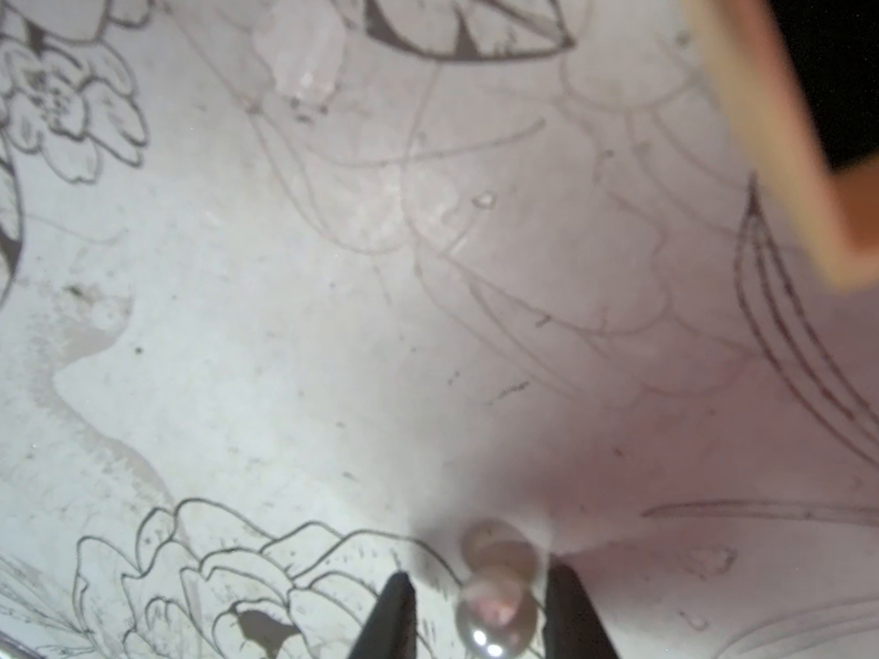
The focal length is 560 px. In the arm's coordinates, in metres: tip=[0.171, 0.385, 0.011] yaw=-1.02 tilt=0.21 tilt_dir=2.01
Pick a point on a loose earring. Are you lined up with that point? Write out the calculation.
Loose earring: at (497, 625)
Where the gripper would land: (482, 606)
Gap right in the image ≈ 0.003 m
Gap up in the image ≈ -0.002 m
Image right, in the arm's axes = (cos(yaw), sin(yaw)) = (cos(-1.02), sin(-1.02)) = (0.523, -0.852)
Image up, in the arm's axes = (-sin(yaw), cos(yaw)) = (0.852, 0.523)
Move = gap right × image right + gap up × image up = 0.003 × (0.523, -0.852) + (-0.002) × (0.852, 0.523) = (0.000, -0.004) m
Goal = tip + move = (0.171, 0.385) + (0.000, -0.004) = (0.171, 0.381) m
Distance to move = √(0.000² + (-0.004)²) = 0.004 m
Lined up (within 0.02 m)? 0.004 < 0.02, so yes
